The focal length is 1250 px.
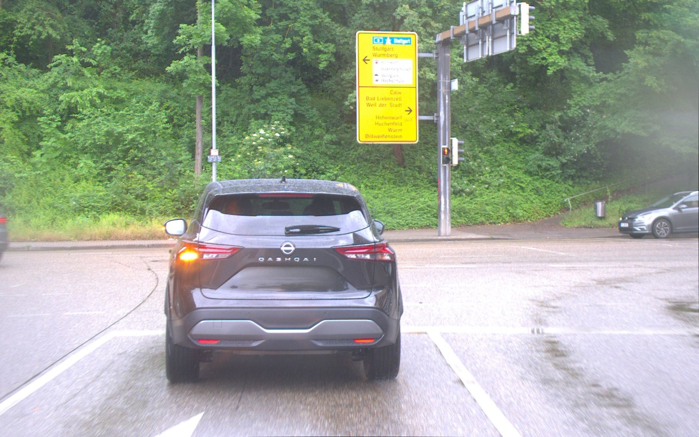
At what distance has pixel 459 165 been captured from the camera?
4699 cm

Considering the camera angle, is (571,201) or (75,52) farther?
(75,52)

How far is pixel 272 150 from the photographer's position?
44.0 metres

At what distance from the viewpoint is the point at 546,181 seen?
1879 inches

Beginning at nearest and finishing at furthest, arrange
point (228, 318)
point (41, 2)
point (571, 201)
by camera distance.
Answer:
point (228, 318) < point (571, 201) < point (41, 2)

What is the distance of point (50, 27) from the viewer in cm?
4949

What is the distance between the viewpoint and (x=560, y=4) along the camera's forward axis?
153 ft

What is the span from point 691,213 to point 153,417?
3224 cm

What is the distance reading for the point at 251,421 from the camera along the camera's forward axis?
861 cm

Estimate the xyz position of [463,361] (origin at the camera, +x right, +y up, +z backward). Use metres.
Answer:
(1.06, -1.32, -11.31)

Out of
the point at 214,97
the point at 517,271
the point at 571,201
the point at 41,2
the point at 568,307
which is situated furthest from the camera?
the point at 41,2

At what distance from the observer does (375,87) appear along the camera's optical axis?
3951 centimetres

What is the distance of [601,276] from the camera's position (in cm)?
2371

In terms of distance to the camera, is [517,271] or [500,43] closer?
[517,271]

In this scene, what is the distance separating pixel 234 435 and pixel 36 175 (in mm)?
35001

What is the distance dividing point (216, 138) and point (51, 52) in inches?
407

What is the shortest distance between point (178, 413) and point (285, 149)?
36.1 m

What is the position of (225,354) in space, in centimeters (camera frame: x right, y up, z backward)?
(-85, -97, -868)

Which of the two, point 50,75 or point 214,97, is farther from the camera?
point 50,75

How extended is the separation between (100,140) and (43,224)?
4772 mm

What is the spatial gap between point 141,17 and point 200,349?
133ft

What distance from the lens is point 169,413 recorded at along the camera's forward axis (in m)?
8.70

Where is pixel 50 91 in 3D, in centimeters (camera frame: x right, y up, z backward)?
(-1074, 441, -4522)
